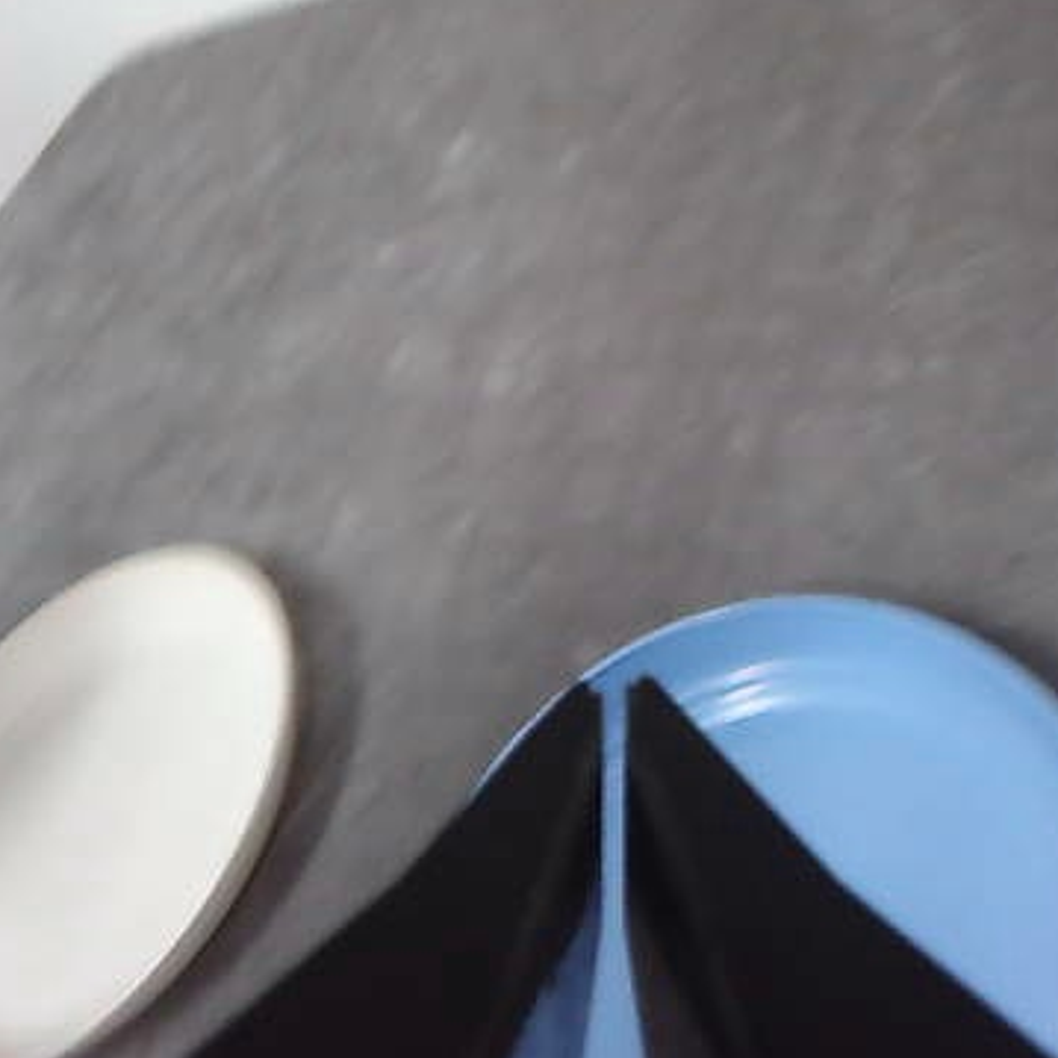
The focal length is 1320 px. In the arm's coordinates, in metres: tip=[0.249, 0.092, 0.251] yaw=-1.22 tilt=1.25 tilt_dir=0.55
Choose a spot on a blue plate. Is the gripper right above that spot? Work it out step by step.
Blue plate: pixel (888, 732)
Where the gripper would land: below the image
Gap right in the image ≈ -0.039 m
Gap up in the image ≈ 0.134 m
Image right, in the arm's axes = (cos(yaw), sin(yaw)) = (cos(-1.22), sin(-1.22)) = (0.344, -0.939)
Image up, in the arm's axes = (-sin(yaw), cos(yaw)) = (0.939, 0.344)
Move = gap right × image right + gap up × image up = -0.039 × (0.344, -0.939) + 0.134 × (0.939, 0.344) = (0.112, 0.083) m
Goal = tip + move = (0.249, 0.092) + (0.112, 0.083) = (0.361, 0.175) m
Distance to move = √(0.112² + 0.083²) = 0.139 m
Lined up (within 0.02 m)? 0.139 ≥ 0.02, so no
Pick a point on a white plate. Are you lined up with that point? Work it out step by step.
White plate: pixel (69, 829)
Where the gripper would land: below the image
Gap right in the image ≈ -0.353 m
Gap up in the image ≈ 0.189 m
Image right, in the arm's axes = (cos(yaw), sin(yaw)) = (cos(-1.22), sin(-1.22)) = (0.344, -0.939)
Image up, in the arm's axes = (-sin(yaw), cos(yaw)) = (0.939, 0.344)
Move = gap right × image right + gap up × image up = -0.353 × (0.344, -0.939) + 0.189 × (0.939, 0.344) = (0.056, 0.396) m
Goal = tip + move = (0.249, 0.092) + (0.056, 0.396) = (0.305, 0.488) m
Distance to move = √(0.056² + 0.396²) = 0.400 m
Lined up (within 0.02 m)? 0.400 ≥ 0.02, so no
